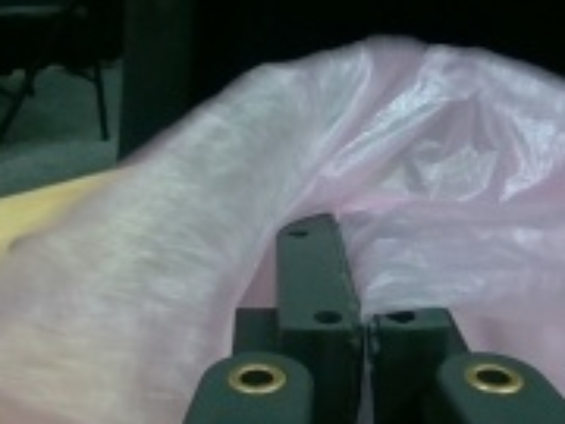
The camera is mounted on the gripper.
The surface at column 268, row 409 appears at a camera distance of 0.067m.
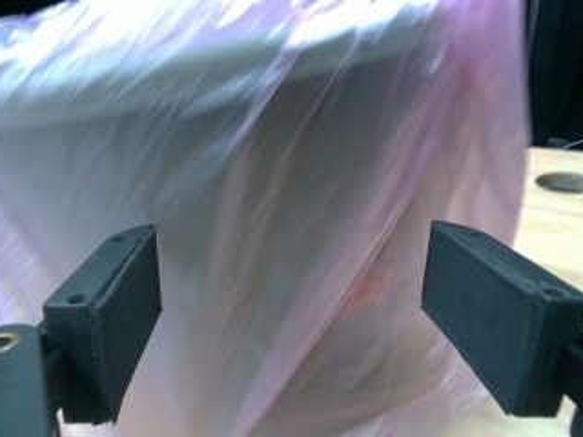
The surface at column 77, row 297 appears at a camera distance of 0.065m.
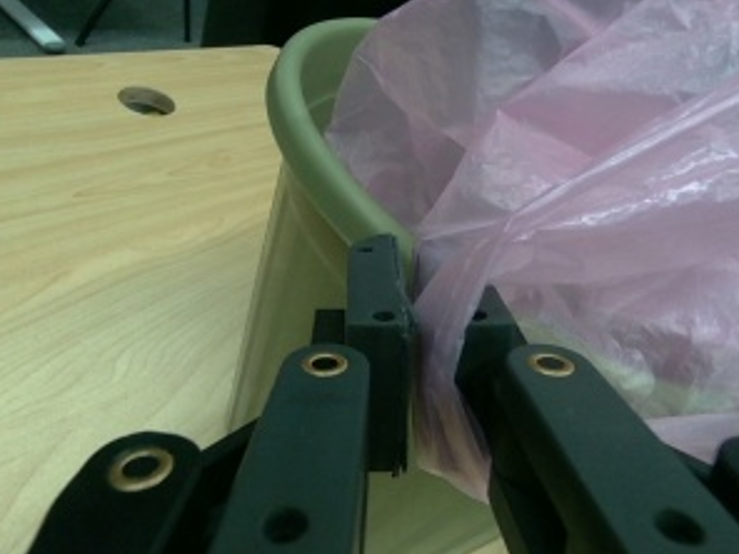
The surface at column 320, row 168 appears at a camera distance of 0.138m.
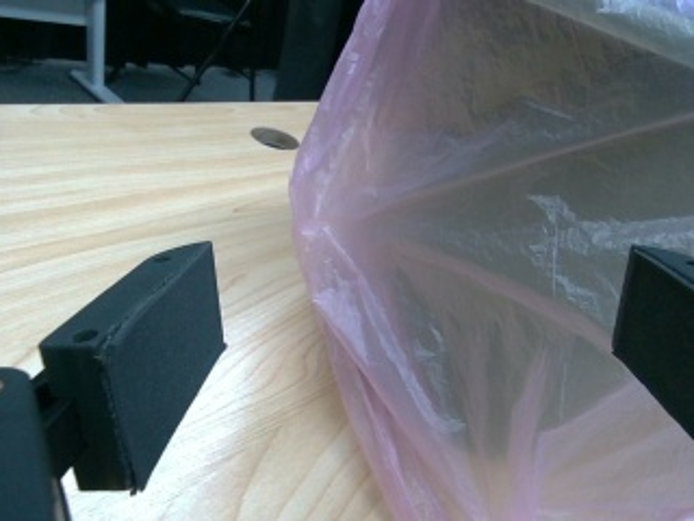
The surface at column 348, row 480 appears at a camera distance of 0.205m.
